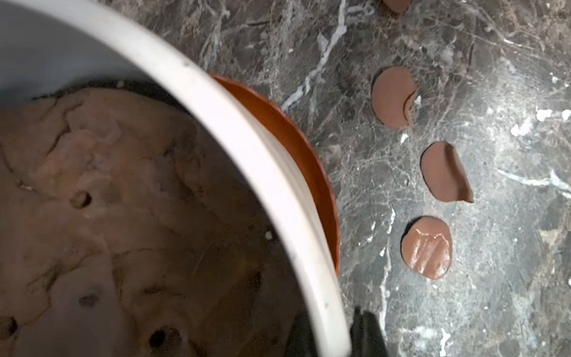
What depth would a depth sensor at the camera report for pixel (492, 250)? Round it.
Around 0.24 m.

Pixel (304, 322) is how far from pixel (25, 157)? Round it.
Around 0.12 m.

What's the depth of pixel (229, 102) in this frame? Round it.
Around 0.07 m.

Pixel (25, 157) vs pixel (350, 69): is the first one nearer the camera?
Yes.

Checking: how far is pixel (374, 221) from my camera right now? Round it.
Around 0.25 m.

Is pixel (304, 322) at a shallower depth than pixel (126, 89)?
Yes.

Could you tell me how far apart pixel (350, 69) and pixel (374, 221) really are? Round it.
Around 0.11 m.

